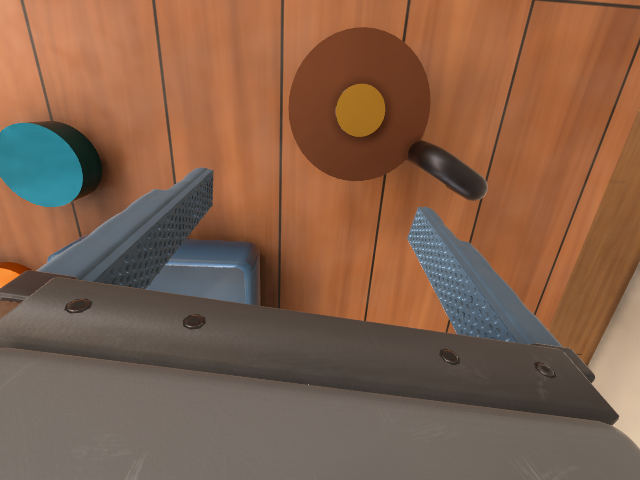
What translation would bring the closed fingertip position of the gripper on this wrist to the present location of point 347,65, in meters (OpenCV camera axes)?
(0.021, -0.095, 0.009)

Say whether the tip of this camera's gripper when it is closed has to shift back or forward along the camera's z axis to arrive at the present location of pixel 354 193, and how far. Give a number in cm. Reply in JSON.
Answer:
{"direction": "forward", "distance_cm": 11.0}

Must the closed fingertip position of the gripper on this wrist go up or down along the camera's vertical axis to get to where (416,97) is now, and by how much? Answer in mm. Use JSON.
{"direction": "up", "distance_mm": 77}

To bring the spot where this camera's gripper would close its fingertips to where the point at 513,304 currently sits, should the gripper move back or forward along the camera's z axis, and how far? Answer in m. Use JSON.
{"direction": "back", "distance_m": 0.085}

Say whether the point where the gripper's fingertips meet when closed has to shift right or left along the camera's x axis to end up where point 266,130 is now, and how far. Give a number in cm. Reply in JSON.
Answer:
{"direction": "left", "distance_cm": 4.5}

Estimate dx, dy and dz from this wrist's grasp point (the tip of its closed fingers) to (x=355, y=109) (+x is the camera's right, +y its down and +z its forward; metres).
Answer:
(0.027, -0.068, 0.016)

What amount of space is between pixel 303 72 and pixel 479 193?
14.3 centimetres

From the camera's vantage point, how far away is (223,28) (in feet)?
0.85

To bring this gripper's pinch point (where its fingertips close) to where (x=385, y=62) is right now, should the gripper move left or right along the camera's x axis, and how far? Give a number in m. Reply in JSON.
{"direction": "right", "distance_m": 0.047}

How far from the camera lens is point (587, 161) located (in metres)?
0.31

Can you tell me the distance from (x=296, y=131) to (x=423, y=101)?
3.61 inches

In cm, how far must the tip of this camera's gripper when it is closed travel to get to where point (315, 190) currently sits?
11.1

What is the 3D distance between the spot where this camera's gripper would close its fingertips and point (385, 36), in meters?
0.12

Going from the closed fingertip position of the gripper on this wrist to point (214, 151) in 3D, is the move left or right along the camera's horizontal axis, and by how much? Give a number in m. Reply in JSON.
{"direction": "left", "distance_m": 0.094}

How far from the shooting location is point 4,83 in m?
0.27

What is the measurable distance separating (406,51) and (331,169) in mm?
92

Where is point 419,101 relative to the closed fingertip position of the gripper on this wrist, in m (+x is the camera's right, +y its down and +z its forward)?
(0.073, -0.075, 0.020)

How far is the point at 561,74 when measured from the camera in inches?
11.06

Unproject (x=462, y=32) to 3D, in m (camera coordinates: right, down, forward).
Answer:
(0.117, -0.171, 0.266)

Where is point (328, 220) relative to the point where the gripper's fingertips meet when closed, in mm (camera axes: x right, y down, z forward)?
(12, 2, 120)
